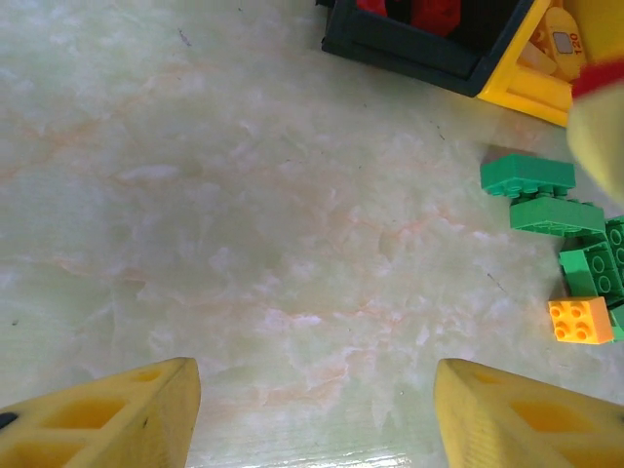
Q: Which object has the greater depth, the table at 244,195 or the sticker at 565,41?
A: the sticker
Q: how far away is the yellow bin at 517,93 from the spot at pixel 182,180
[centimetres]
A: 24.2cm
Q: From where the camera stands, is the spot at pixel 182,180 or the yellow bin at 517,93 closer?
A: the spot at pixel 182,180
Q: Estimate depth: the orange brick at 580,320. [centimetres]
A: 28.0cm
